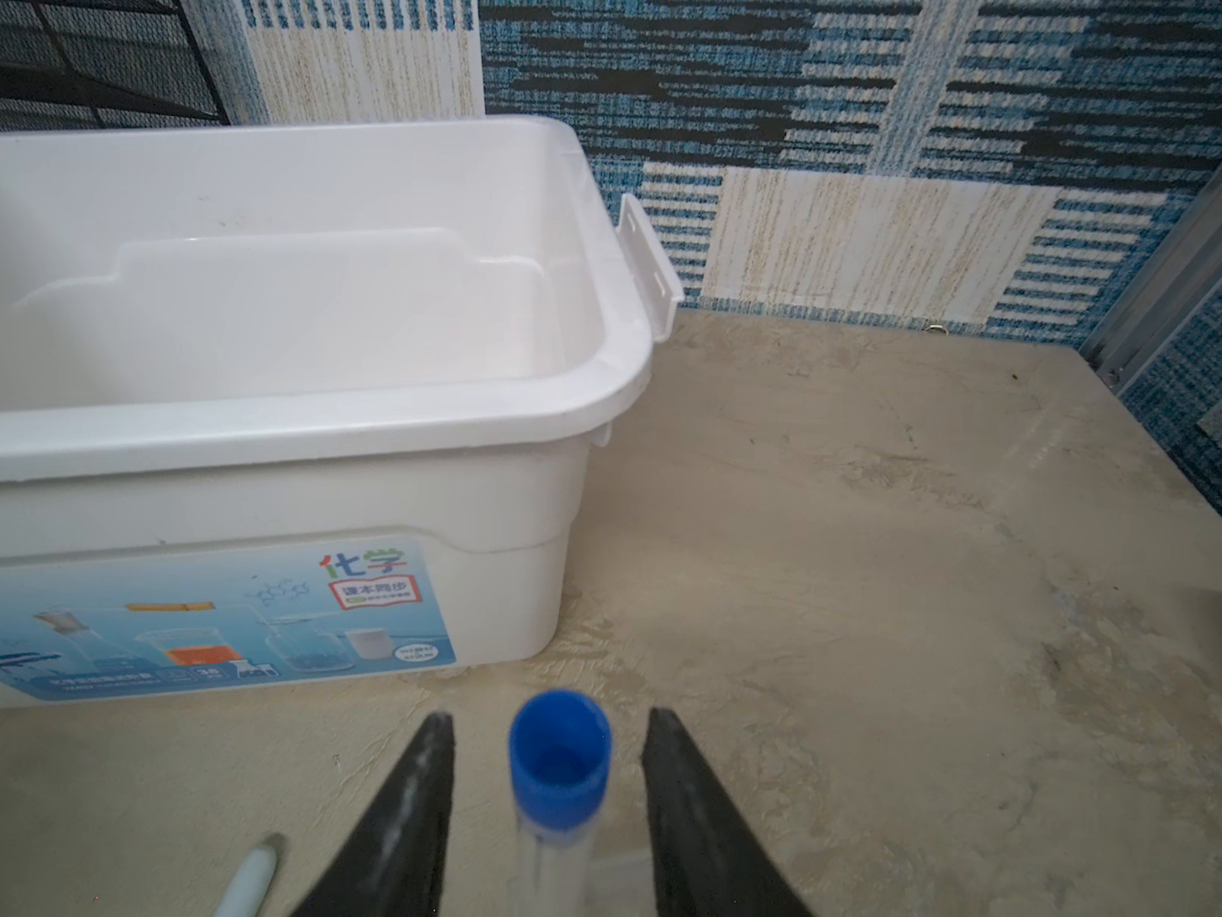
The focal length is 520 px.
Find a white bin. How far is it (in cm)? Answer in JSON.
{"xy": [231, 380], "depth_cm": 34.8}
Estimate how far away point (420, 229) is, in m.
0.303
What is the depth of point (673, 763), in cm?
7.9
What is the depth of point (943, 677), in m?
0.248
